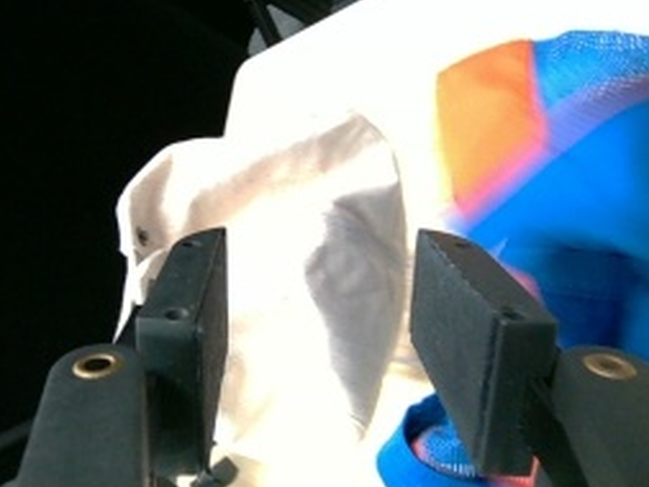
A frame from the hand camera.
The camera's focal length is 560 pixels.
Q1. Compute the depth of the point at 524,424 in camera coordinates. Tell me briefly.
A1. The point at 524,424 sits about 7.8cm away.

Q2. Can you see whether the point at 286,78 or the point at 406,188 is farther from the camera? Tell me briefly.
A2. It's the point at 286,78.

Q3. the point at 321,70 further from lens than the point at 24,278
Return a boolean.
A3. false

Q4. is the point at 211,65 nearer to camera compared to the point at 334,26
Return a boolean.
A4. false

